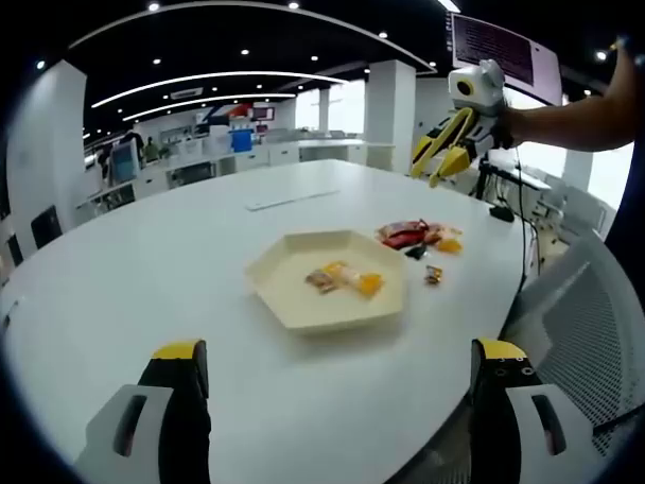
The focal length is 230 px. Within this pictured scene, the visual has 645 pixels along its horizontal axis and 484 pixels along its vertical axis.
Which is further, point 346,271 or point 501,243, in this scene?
point 501,243

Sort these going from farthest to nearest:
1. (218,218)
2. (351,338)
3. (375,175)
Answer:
1. (375,175)
2. (218,218)
3. (351,338)

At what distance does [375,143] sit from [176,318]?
395.0 cm

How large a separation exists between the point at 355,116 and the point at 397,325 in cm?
583.0

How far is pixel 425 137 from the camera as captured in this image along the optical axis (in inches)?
10.80

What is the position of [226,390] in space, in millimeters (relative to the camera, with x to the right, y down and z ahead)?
(-93, 138, 164)

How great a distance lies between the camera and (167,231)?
47.2cm

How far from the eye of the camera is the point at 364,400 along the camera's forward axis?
0.523 feet

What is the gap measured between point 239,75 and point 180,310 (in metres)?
6.498

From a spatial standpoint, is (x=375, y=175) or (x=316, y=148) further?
(x=316, y=148)

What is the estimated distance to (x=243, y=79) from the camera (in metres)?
4.744

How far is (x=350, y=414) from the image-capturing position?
0.486 feet

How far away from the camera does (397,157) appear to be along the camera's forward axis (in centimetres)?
410.3

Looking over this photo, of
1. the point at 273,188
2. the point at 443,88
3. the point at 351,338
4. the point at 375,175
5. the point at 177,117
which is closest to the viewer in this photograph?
the point at 351,338

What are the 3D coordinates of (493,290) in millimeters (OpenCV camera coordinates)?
(271, 76, 275)

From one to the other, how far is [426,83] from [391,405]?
574.8 centimetres

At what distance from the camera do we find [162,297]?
270mm

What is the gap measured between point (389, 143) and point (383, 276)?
14.000 ft

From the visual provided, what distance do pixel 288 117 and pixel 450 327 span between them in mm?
7036

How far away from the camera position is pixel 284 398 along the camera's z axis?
0.162 metres

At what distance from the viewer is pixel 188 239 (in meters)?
0.436

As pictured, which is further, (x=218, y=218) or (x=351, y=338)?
(x=218, y=218)

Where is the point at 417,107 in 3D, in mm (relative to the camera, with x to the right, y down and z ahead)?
(2149, -3152, 4215)
